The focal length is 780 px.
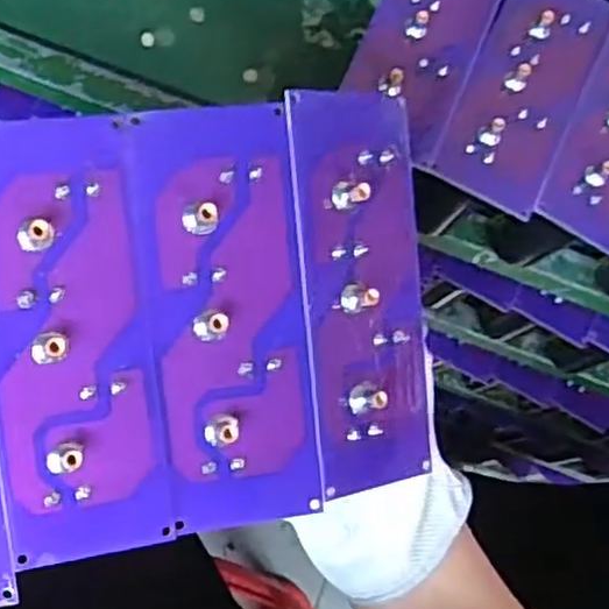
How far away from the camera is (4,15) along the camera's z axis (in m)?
0.43

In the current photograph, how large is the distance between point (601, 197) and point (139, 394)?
26.8 centimetres

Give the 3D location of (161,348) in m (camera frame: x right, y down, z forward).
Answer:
(-0.047, 0.015, 0.252)

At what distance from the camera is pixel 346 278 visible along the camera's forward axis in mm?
283

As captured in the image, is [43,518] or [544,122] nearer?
[43,518]

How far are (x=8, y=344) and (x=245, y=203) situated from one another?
0.298ft

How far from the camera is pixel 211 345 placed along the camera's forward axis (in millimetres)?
259

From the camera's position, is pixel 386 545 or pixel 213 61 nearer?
pixel 386 545

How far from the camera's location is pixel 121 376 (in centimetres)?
24.5

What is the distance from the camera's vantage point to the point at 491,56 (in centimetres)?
43.1

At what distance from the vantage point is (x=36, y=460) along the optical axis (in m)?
0.23

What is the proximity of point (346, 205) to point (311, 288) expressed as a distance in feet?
0.10

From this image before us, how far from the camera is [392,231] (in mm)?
299

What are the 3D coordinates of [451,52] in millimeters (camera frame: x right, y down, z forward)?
(66, -119, 421)

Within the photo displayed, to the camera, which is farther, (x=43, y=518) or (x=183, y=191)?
(x=183, y=191)

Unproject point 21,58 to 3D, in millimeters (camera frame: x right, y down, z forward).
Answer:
(-152, -130, 412)

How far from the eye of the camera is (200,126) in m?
0.26

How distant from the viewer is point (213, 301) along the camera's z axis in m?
0.26

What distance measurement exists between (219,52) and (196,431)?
0.27m

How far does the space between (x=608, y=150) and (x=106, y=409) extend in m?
0.30

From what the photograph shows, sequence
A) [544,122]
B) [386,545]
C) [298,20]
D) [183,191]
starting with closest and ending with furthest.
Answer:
[183,191]
[386,545]
[544,122]
[298,20]

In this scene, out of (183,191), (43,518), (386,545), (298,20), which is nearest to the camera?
(43,518)

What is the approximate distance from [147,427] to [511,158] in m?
0.24
